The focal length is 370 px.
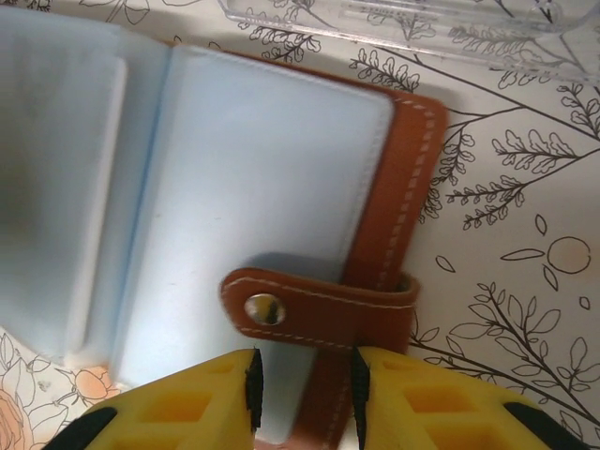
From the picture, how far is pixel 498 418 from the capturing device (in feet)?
0.192

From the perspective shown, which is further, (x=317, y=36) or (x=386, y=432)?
(x=317, y=36)

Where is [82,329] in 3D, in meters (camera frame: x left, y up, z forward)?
(0.064, -0.030, 0.105)

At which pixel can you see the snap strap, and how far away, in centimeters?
(319, 305), 8.5 centimeters

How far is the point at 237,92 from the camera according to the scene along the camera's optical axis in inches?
3.50

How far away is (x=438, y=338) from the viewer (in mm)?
94

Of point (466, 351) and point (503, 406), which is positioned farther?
point (466, 351)

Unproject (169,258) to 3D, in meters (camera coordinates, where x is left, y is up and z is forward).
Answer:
(0.036, -0.009, 0.099)

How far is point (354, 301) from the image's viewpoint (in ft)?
0.274

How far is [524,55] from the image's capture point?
8.6cm

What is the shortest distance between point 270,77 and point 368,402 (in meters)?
0.077

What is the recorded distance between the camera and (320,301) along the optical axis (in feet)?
0.277

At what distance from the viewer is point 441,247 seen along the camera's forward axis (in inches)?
3.66

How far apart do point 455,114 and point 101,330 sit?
0.375ft

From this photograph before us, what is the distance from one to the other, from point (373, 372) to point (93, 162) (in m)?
0.087

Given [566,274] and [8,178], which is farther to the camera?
[8,178]

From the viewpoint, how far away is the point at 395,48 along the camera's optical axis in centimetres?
9.3

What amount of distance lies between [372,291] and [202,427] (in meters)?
0.045
